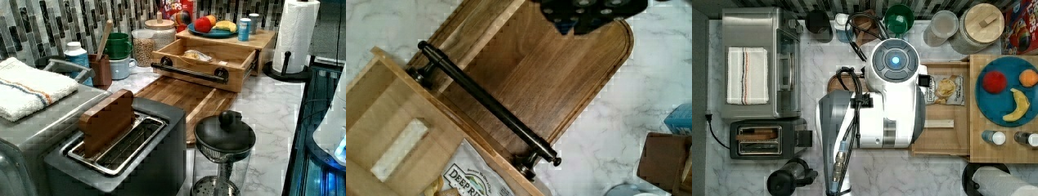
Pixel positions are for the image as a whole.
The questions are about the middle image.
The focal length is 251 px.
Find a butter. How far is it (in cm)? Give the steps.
Location: (399, 149)
Opposite edges: (376, 176), (423, 122)
Span in pixels = √((423 - 376)² + (176 - 122)²) = 72 px
True span ≈ 11.8 cm
Depth = focal length × true span / span in pixels = 251 × 11.8 / 72 = 41.1 cm
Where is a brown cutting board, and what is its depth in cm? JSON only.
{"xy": [538, 77], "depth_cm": 47.7}
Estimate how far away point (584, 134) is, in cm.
48.1
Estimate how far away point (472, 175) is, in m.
0.425
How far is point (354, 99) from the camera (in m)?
0.412
